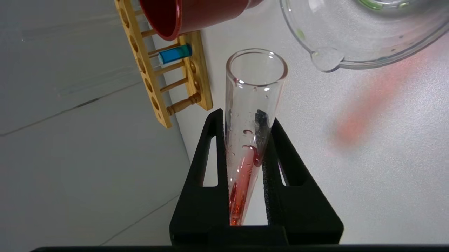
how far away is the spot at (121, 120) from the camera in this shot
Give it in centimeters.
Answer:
around 54.5 cm
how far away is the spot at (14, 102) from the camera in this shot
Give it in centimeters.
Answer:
around 40.9 cm
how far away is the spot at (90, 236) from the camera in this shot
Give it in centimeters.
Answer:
around 62.2 cm
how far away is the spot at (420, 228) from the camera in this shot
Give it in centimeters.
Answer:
around 16.9 cm
